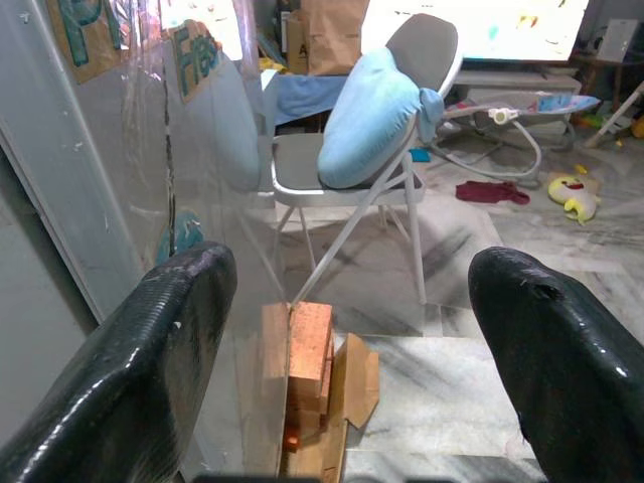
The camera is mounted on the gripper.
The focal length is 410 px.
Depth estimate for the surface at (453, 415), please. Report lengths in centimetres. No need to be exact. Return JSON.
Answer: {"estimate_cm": 94}
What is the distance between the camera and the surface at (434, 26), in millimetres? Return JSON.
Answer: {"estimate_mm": 934}
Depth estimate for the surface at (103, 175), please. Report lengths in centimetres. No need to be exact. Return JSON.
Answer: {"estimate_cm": 19}
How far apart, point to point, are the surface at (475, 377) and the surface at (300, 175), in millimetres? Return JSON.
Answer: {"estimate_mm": 661}
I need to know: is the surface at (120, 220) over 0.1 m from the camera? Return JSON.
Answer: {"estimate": true}
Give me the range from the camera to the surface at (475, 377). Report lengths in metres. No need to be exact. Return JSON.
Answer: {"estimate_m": 1.01}
